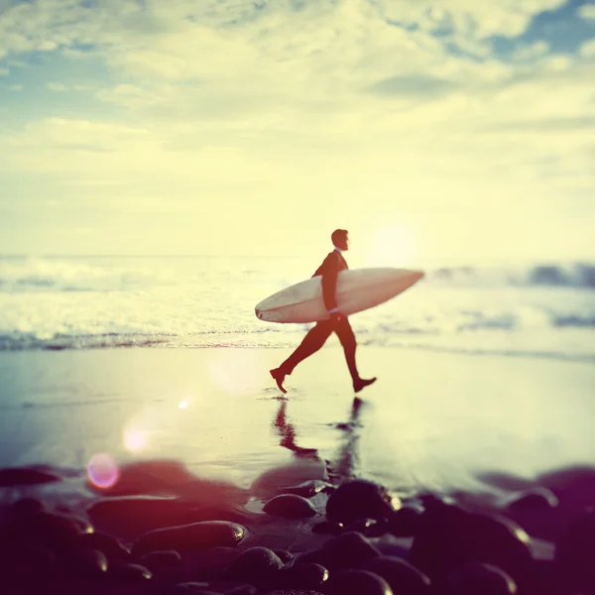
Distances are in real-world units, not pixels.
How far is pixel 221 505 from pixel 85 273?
12439 millimetres

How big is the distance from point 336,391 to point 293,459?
202 cm

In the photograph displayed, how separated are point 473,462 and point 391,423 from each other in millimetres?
989

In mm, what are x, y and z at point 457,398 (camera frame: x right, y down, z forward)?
(1743, 1095, 6824)

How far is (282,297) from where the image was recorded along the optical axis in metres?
7.07

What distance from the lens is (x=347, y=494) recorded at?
166 inches

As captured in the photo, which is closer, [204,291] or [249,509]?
[249,509]

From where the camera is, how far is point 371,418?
611 centimetres

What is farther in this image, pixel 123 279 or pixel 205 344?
pixel 123 279

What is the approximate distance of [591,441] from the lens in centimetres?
568

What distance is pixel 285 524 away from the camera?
4.12 m

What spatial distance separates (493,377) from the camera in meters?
7.64

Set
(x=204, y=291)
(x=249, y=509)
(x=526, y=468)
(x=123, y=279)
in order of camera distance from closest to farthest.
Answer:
(x=249, y=509) < (x=526, y=468) < (x=204, y=291) < (x=123, y=279)

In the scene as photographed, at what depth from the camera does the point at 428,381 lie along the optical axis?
7477 millimetres

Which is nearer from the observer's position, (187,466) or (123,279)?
(187,466)

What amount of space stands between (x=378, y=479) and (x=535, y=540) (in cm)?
118

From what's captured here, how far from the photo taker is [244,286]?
986cm

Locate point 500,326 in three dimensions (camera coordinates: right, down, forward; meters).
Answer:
(3.24, 0.47, 10.01)

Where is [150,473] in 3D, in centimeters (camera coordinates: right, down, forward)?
(-116, 139, 494)

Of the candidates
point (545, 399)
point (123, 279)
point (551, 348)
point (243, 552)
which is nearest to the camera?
point (243, 552)

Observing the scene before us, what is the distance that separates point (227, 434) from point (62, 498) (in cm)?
158

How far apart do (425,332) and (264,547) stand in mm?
6680

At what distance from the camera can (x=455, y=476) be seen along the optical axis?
484cm
